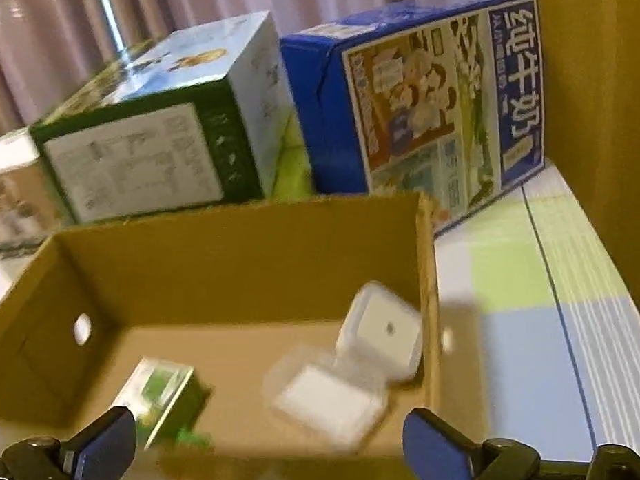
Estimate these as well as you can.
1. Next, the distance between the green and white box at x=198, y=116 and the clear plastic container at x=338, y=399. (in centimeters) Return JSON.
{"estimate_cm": 25.3}
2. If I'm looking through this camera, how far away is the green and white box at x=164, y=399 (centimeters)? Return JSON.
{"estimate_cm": 40.4}
